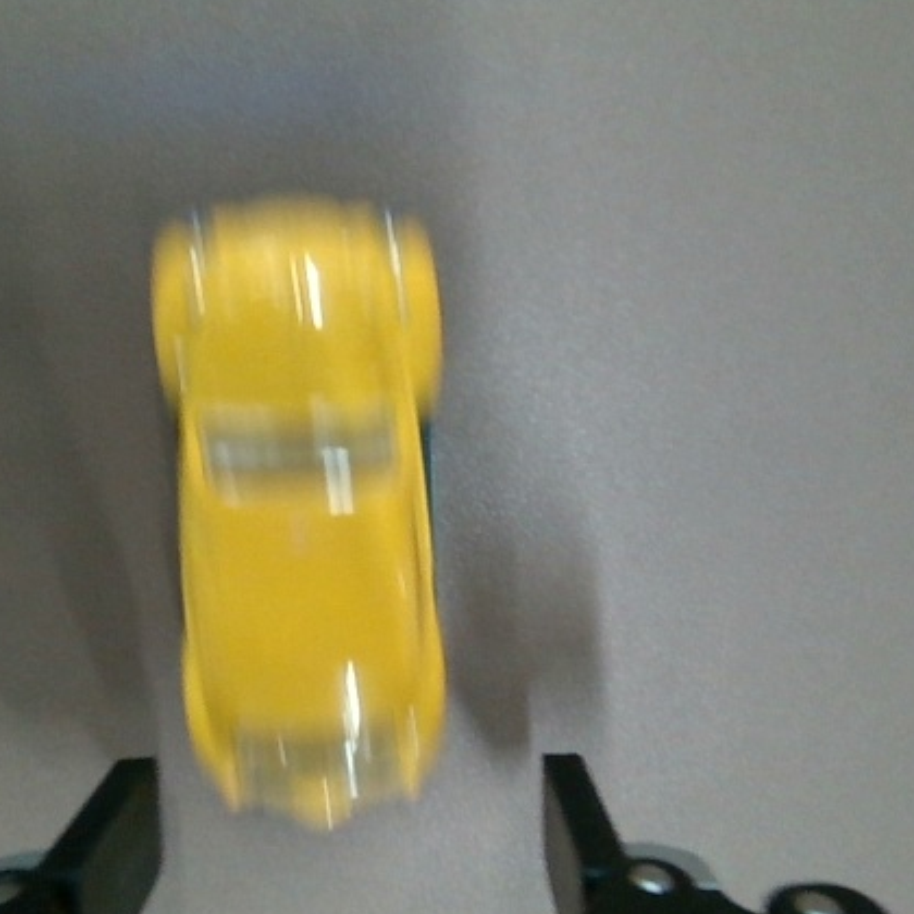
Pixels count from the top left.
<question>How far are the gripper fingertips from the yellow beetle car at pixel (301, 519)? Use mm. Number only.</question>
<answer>70</answer>
